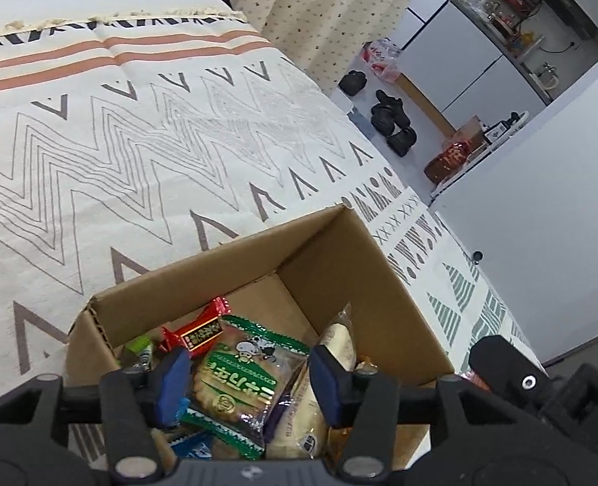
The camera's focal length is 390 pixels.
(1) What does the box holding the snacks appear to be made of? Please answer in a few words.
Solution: Brown cardboard
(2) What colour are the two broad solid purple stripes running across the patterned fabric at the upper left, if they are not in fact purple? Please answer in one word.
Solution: Orange
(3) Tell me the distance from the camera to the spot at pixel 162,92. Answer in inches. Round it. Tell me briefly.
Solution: It's roughly 15 inches from the lens.
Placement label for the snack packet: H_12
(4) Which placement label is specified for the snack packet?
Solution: The placement label specified for the snack packet is H_12.
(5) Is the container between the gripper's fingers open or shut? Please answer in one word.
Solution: Open
